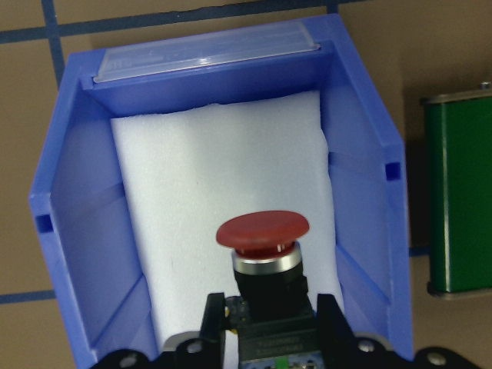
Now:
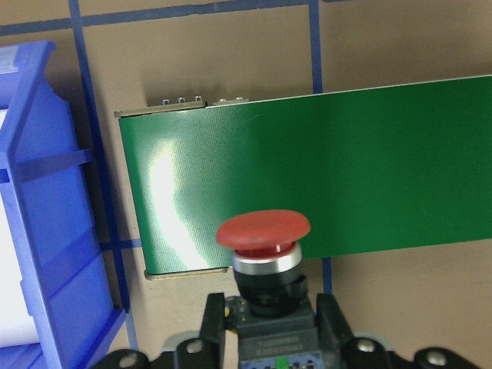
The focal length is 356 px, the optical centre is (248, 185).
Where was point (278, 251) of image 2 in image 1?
moved
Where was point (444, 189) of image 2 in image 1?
out of view
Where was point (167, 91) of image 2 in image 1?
[425, 80]
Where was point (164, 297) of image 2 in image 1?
hidden
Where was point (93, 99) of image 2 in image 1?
hidden
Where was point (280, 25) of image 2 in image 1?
out of view
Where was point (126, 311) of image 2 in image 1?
hidden
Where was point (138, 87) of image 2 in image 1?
[393, 74]
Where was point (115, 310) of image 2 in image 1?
hidden
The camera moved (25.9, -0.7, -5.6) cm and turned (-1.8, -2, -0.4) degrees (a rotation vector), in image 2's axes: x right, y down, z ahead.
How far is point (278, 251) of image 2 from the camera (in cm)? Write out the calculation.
Match in image 1: it moved, so can't triangulate
Depth by eye: about 13.9 cm
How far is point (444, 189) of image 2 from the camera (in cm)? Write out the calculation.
Match in image 1: out of view, so can't triangulate
Depth by eye: about 32.5 cm
